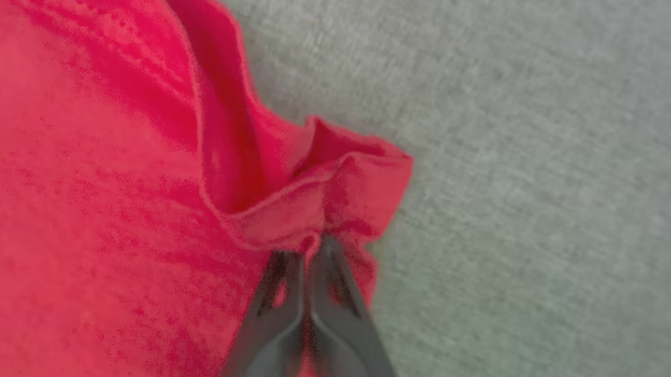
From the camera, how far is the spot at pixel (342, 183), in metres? 0.102 m
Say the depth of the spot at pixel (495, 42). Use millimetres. 113 mm
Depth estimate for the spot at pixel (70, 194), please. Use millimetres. 98 mm
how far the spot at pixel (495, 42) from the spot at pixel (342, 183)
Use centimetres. 5.0 cm
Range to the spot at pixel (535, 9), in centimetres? 11.5 cm
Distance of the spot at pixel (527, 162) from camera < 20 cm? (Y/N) Y
